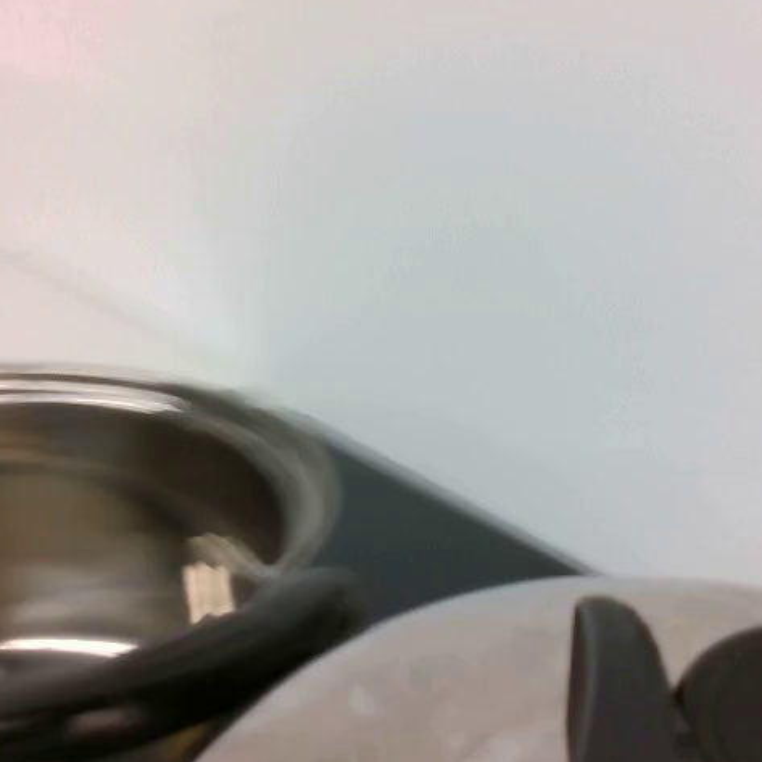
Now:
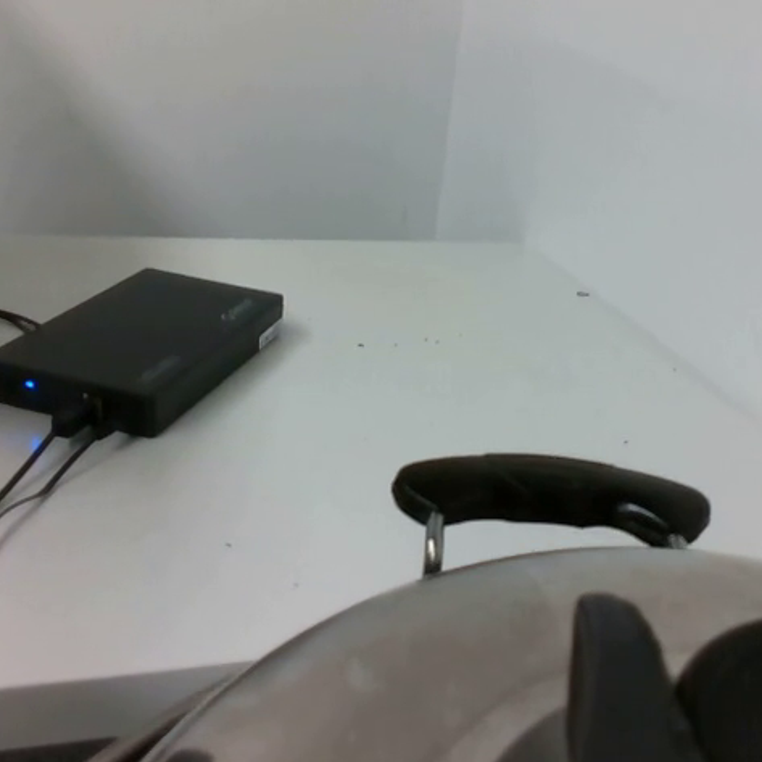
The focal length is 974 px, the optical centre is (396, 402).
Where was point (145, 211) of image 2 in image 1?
out of view
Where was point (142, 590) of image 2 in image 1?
out of view
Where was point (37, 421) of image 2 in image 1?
out of view
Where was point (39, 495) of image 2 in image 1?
out of view
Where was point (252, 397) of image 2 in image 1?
out of view
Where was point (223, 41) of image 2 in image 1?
out of view
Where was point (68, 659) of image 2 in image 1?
out of view
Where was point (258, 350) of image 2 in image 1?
out of view
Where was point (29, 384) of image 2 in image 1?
out of view
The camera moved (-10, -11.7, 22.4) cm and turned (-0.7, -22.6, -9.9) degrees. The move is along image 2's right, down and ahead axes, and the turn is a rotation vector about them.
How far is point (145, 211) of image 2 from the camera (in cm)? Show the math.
In image 1: out of view, so can't triangulate
Depth ≈ 103.9 cm
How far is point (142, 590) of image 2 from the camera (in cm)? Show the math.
In image 1: out of view, so can't triangulate
Depth ≈ 44.9 cm
